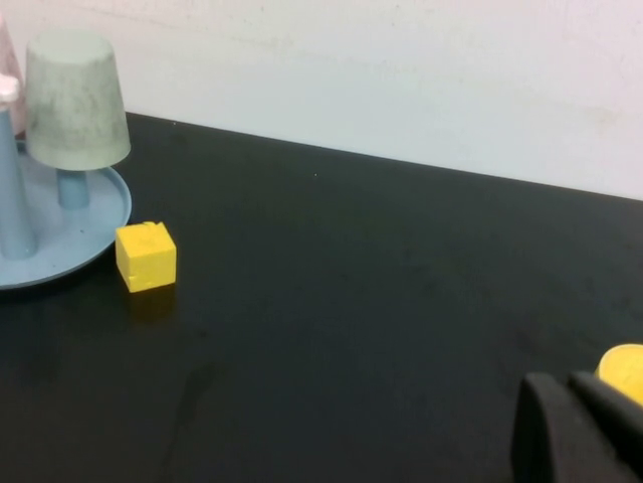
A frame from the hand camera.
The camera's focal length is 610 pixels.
Input: Across, is the yellow cube seen at [146, 249] bigger than 6 cm? True or false?
Output: False.
Input: Tell me the distance between the camera and the yellow cube seen at [146, 249]. Use cm.
Output: 36.4
